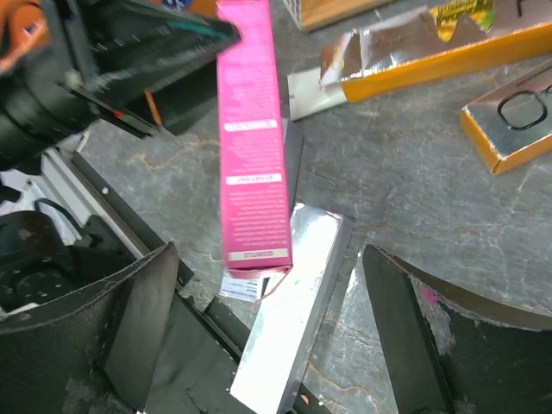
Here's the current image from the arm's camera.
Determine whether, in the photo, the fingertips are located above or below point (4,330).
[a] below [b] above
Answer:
b
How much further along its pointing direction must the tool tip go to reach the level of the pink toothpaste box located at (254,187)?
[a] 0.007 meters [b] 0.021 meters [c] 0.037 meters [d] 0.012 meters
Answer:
c
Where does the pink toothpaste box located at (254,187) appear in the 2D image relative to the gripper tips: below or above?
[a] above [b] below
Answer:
a
